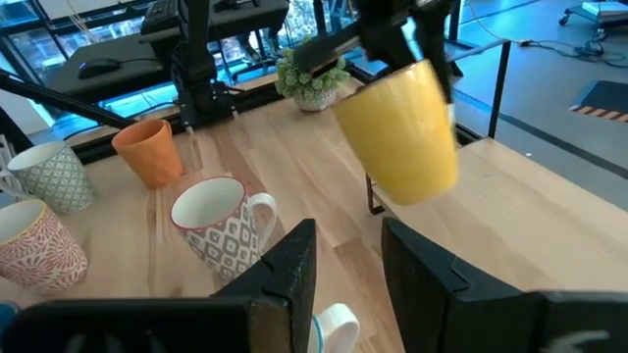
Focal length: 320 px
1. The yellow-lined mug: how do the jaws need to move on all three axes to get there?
44 millimeters right, 12 millimeters up, 140 millimeters forward
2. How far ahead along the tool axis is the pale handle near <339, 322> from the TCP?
84 millimeters
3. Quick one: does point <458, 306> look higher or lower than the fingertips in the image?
lower
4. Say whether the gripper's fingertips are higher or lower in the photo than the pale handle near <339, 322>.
higher
